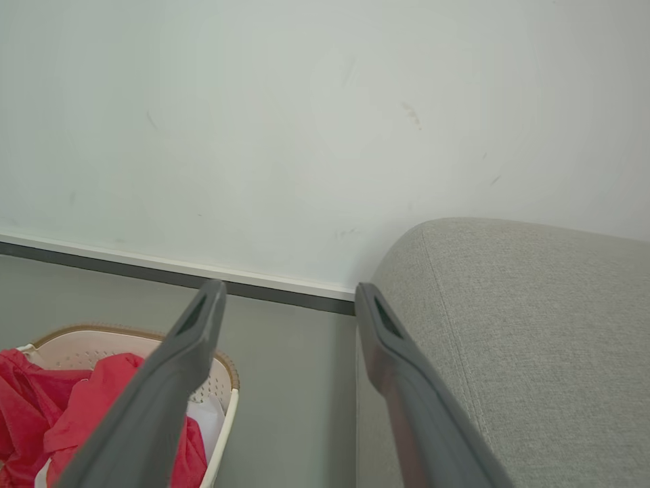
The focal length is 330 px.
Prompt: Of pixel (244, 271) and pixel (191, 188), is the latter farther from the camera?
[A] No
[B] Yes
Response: [A]

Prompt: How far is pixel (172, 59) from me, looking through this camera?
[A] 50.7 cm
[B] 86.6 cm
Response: [A]

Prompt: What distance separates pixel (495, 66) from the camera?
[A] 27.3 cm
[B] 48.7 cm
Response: [B]

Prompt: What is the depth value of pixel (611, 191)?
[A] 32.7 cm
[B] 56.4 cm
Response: [B]

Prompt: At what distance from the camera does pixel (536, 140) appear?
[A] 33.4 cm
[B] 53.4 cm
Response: [B]

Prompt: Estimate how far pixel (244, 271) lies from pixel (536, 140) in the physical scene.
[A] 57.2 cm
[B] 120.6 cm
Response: [A]

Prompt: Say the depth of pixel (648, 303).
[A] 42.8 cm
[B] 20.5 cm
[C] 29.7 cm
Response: [C]

